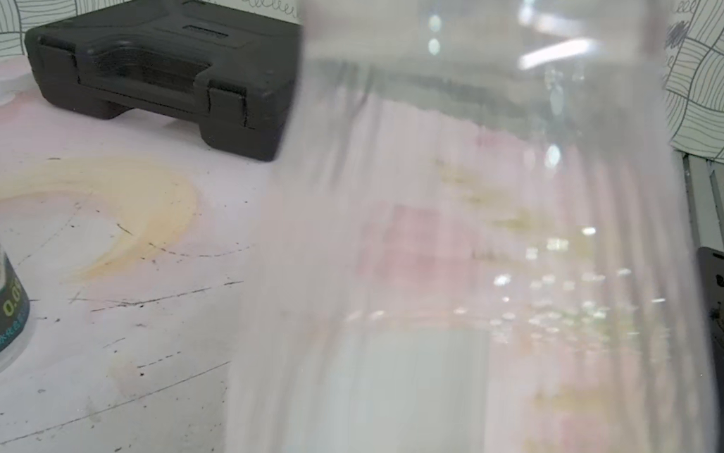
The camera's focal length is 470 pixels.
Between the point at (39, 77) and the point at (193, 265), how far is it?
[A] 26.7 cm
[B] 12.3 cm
[A] 26.7 cm
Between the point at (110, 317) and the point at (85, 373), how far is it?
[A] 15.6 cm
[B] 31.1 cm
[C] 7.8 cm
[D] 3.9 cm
[D] 3.9 cm
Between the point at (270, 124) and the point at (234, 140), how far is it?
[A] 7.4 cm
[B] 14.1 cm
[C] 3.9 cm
[C] 3.9 cm
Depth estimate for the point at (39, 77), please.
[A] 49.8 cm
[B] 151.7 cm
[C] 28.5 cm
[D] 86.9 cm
[A] 49.8 cm
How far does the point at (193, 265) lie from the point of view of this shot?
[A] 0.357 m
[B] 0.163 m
[A] 0.357 m
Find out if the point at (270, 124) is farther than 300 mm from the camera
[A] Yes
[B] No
[A] Yes
